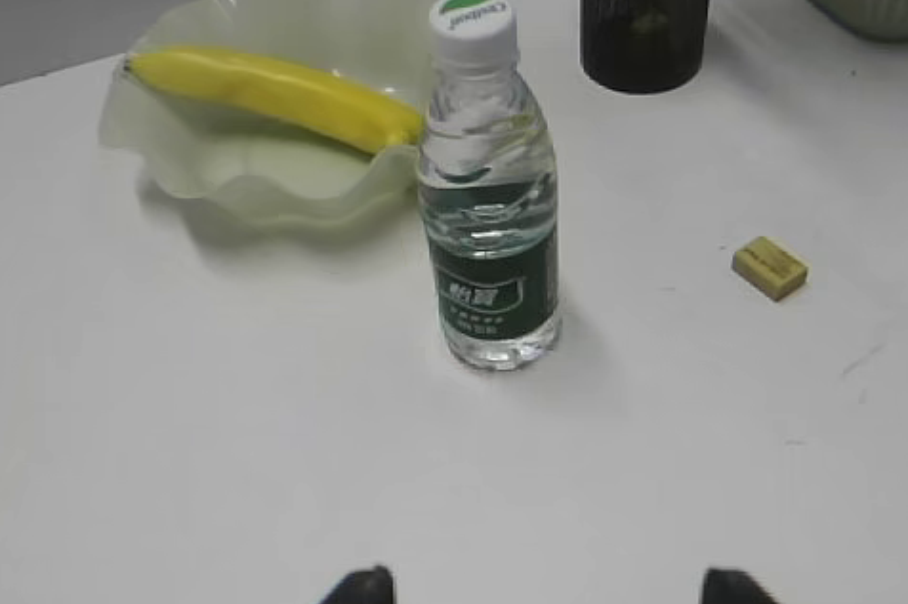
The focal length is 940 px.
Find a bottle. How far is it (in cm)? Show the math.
Pixel: (485, 208)
Edge pixels: (418, 183), (555, 180)
Apparent size = sqrt((555 - 418)^2 + (183 - 180)^2) = 137 px
True size ≈ 5.5 cm
Distance = focal length * true size / apparent size = 940 * 5.5 / 137 = 37.7 cm
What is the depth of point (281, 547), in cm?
39.6
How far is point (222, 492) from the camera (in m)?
0.414
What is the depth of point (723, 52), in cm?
60.6
